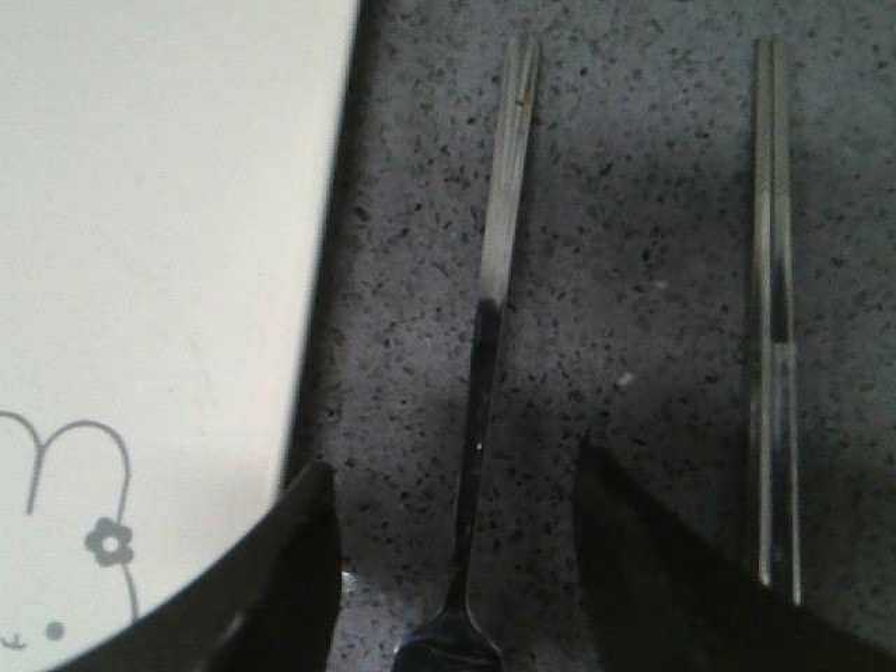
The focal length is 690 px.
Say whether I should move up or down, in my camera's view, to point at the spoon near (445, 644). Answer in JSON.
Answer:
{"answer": "down"}
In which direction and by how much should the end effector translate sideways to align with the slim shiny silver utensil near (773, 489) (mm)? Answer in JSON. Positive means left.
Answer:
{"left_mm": -72}
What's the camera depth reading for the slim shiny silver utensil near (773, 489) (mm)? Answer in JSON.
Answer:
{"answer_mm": 158}
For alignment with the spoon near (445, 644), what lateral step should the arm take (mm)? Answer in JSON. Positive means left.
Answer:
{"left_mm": 3}
